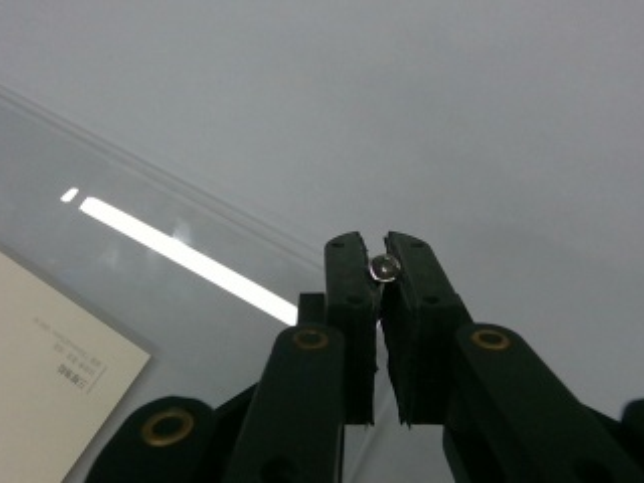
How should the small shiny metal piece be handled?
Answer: Grip it gently but securely between the fingertips, since it's small and smooth and could slip or roll away.
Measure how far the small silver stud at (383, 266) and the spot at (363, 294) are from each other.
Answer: 0.012 metres
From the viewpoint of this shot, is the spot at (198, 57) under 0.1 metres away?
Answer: No
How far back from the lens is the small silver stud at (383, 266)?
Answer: 0.091 metres
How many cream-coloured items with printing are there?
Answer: There is one, at the lower left.
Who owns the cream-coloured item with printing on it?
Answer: I can't tell from the photo who owns it.
